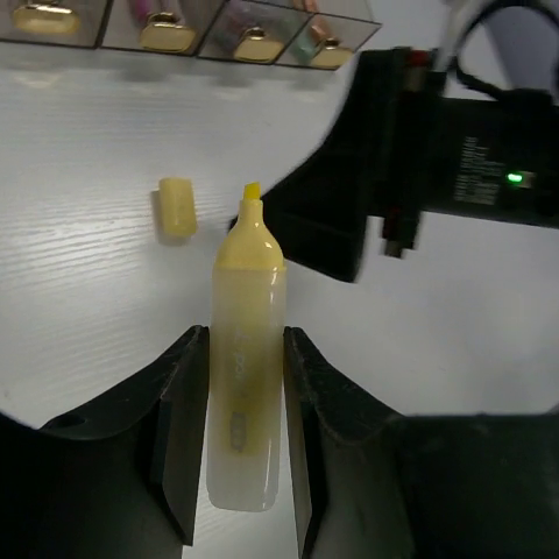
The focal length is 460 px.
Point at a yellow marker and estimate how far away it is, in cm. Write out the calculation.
Pixel: (249, 278)
Edge pixels: (240, 509), (252, 184)
Apparent size = sqrt((252 - 240)**2 + (509 - 184)**2) = 325 px
True size ~ 10.3 cm
Depth = focal length * true size / apparent size = 460 * 10.3 / 325 = 14.6 cm
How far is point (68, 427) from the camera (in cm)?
6.8
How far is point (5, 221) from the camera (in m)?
0.27
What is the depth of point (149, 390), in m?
0.09
